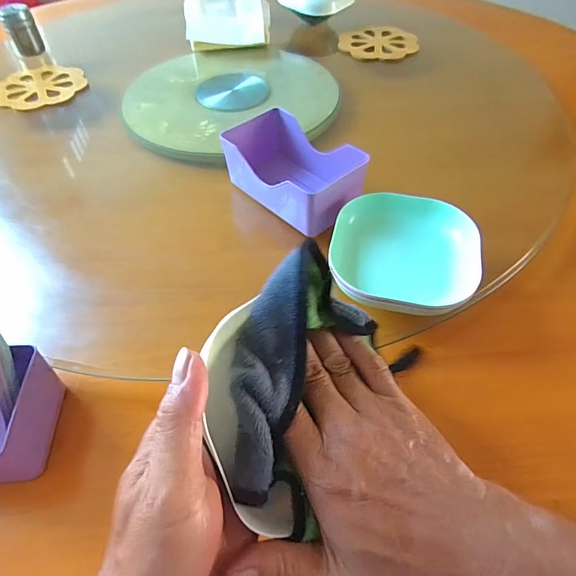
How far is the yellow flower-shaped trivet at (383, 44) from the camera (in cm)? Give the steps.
Edges: (337, 43), (418, 44)
Real size ≈ 14.6 cm
Apparent size = √((418 − 337)² + (44 − 43)²) = 81 px
Focal length ≈ 410 px
Depth = focal length × real size ÷ apparent size = 410 × 14.6 ÷ 81 = 73.9 cm
